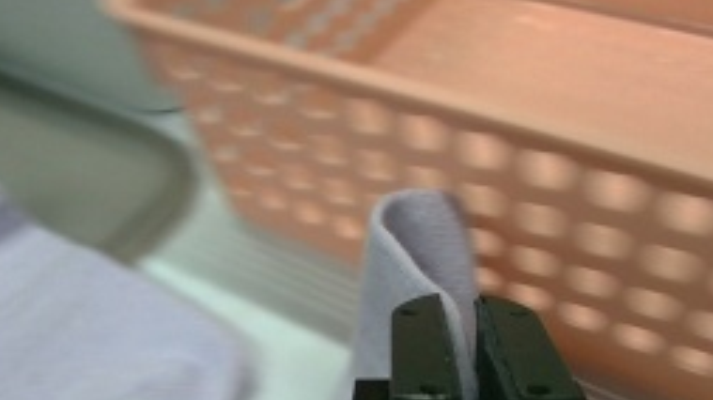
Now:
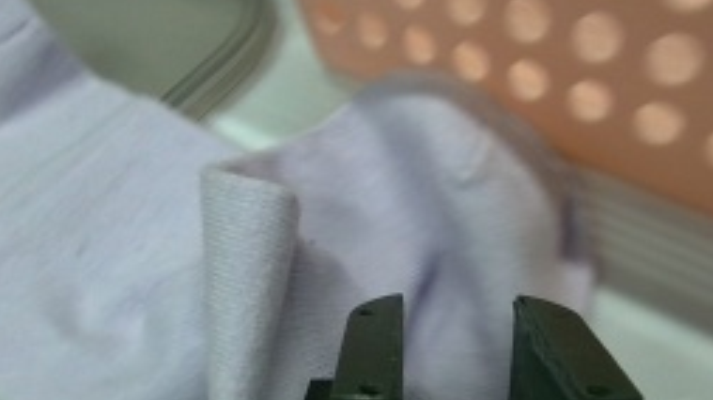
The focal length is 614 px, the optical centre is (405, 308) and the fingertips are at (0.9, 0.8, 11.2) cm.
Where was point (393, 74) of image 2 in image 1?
[289, 229]
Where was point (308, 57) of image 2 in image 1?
[223, 207]
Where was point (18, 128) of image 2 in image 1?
out of view
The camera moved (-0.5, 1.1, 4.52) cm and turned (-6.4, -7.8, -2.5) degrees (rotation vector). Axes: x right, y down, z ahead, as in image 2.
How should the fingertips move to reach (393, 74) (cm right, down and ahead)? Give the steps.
Match in image 1: (289, 229)
Lens distortion: small
Corrected for the turn = (289, 229) rotated by (6.4, 7.8, 2.5) degrees = (377, 157)
Shift in y = 157 - 74 = 83 px
Pixels from centre = 157 - 308 = -151 px
Depth = (focal length * move down - pixels from centre * move ahead) / shift = (614 * 1.1 - (-151) * 4.52) / 83 = (675.4 - (-682.52)) / 83 = 1357.92 / 83 = 16.4 cm
Right of the camera = (x - centre x) * depth / focal length = (393 - 405) * 16.4 / 614 = -0.3 cm
Down from the camera = (y - centre y) * depth / focal length = (74 - 308) * 16.4 / 614 = -6.3 cm
Offset = (right, down, depth) - fingertips = (-0.3, -6.3, 16.4) - (0.9, 0.8, 11.2) = (-1.2, -7.1, 5.2) cm
Between the fingers? no
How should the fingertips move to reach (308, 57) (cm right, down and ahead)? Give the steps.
Match in image 1: (223, 207)
Lens distortion: small
Corrected for the turn = (223, 207) rotated by (6.4, 7.8, 2.5) degrees = (314, 133)
Shift in y = 133 - 57 = 76 px
Pixels from centre = 133 - 308 = -175 px
Depth = (focal length * move down - pixels from centre * move ahead) / shift = (614 * 1.1 - (-175) * 4.52) / 76 = (675.4 - (-791)) / 76 = 1466.4 / 76 = 19.3 cm
Right of the camera = (x - centre x) * depth / focal length = (308 - 405) * 19.3 / 614 = -3.0 cm
Down from the camera = (y - centre y) * depth / focal length = (57 - 308) * 19.3 / 614 = -7.9 cm
Offset = (right, down, depth) - fingertips = (-3.0, -7.9, 19.3) - (0.9, 0.8, 11.2) = (-3.9, -8.7, 8.1) cm
Between the fingers? no
